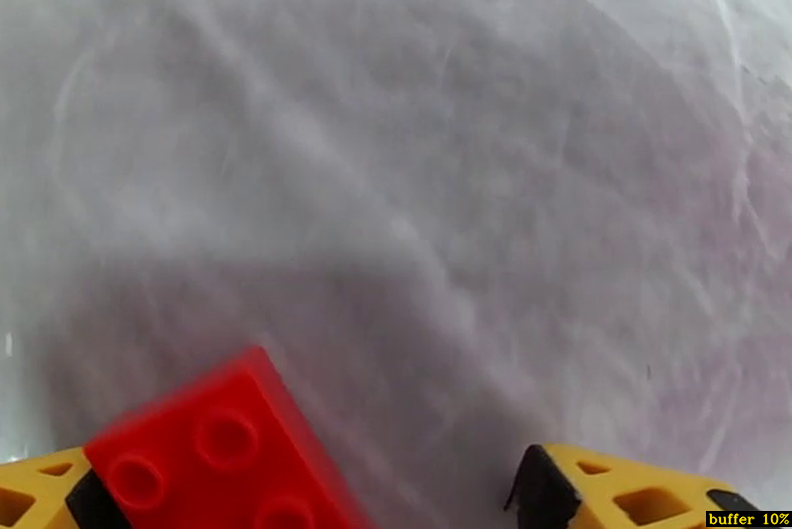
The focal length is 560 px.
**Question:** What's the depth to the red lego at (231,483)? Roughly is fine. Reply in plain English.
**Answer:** 71 millimeters from the camera.

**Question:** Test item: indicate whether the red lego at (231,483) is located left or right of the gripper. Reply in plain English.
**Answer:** Left, I think.

